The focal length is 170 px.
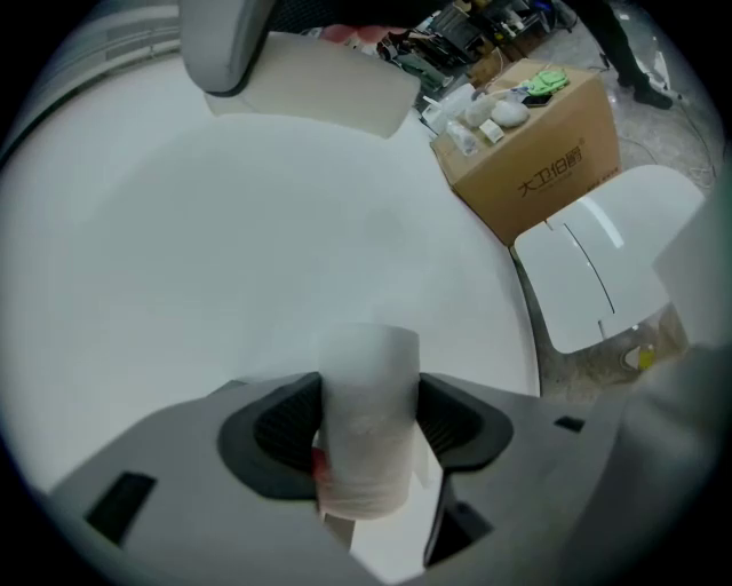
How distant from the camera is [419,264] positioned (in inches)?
11.15

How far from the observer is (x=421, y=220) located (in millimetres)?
339

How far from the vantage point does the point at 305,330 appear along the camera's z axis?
0.516 feet

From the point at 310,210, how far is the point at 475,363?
383mm

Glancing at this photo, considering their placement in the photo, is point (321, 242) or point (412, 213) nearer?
point (321, 242)

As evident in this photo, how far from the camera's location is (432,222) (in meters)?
0.360

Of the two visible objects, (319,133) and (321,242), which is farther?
(319,133)

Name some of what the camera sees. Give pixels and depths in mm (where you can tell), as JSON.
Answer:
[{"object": "white toilet lid", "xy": [606, 269]}, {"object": "slim white toilet paper roll", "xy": [367, 430], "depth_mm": 70}]

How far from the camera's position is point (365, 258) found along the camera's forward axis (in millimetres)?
229

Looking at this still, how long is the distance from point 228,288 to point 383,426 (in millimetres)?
156

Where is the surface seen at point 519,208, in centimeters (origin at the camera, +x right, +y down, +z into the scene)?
(53.3, -29.0, 45.0)

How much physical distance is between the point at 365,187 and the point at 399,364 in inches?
11.77

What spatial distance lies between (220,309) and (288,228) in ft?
0.366

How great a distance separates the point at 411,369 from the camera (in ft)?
0.271

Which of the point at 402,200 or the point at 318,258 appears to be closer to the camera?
the point at 318,258

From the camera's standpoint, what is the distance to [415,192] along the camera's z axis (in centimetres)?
37.2

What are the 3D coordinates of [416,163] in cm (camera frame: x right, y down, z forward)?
(15.4, -39.9, 45.1)

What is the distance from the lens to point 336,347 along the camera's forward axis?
3.11 inches
